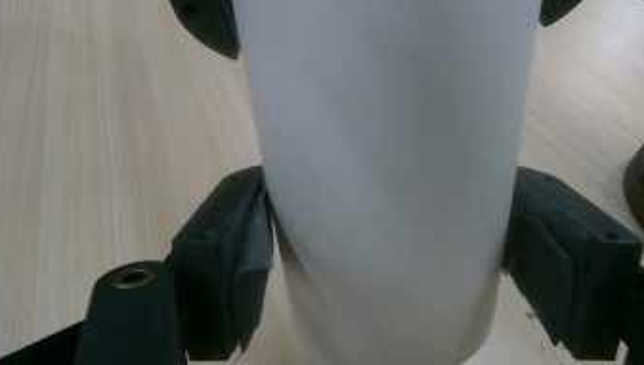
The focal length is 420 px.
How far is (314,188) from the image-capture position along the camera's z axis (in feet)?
0.209

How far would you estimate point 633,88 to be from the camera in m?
0.257

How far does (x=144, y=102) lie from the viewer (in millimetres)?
239

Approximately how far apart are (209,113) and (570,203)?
19.9 centimetres

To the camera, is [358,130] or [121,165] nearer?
[358,130]

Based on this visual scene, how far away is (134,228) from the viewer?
18.1 cm

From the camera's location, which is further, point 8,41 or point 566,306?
point 8,41

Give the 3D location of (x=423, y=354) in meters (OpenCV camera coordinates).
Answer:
(0.019, 0.032, 0.078)

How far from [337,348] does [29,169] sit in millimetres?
188

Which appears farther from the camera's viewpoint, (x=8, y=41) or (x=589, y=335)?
(x=8, y=41)

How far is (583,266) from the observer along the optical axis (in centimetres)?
5.9

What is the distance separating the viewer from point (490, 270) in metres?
0.075

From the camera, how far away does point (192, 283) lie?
6.2cm

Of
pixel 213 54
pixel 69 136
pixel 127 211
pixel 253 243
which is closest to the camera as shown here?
pixel 253 243

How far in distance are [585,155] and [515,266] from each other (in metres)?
0.172

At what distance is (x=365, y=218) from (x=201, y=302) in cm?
2.7

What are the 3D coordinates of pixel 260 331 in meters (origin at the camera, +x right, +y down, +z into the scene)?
(-0.021, 0.053, 0.151)

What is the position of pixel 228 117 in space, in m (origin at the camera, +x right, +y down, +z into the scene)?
(-0.051, -0.036, 0.231)

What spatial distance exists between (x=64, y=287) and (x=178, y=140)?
0.280 ft

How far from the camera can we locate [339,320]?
77 mm

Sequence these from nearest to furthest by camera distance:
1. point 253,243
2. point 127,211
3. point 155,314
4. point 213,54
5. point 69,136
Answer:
point 155,314
point 253,243
point 127,211
point 69,136
point 213,54

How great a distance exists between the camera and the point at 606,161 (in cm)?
21.0

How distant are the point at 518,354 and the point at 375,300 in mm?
102
